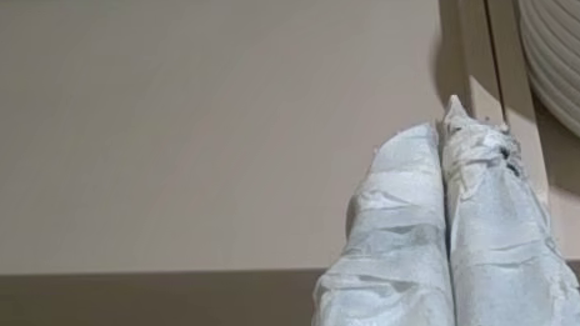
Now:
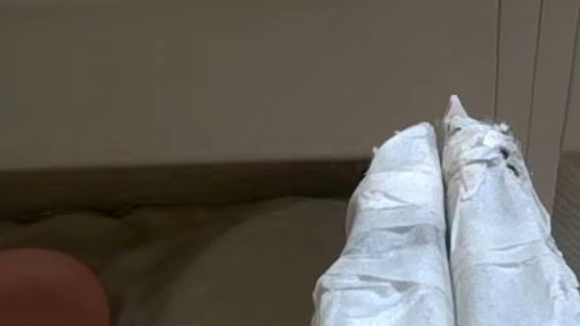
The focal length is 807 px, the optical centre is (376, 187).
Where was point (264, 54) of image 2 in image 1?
[300, 320]
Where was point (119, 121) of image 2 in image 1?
out of view
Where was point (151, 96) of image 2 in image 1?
out of view
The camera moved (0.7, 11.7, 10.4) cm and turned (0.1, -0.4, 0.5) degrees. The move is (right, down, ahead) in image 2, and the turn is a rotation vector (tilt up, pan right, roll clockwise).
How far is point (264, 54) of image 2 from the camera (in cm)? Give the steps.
Same point in image 1: (300, 320)
Lens distortion: small
Without the rotation = (300, 320) rotated by (-0.1, 0.4, -0.5) degrees = (307, 322)
Shift in y = 322 - 54 = 268 px
Pixels from centre = 322 - 187 = 135 px
Depth = (focal length * move down - pixels from centre * move ahead) / shift = (807 * 11.7 - 135 * 10.4) / 268 = (9441.9 - 1404) / 268 = 8037.9 / 268 = 30.0 cm
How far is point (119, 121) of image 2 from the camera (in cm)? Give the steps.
Same point in image 1: out of view, so can't triangulate
Estimated depth: about 32.4 cm
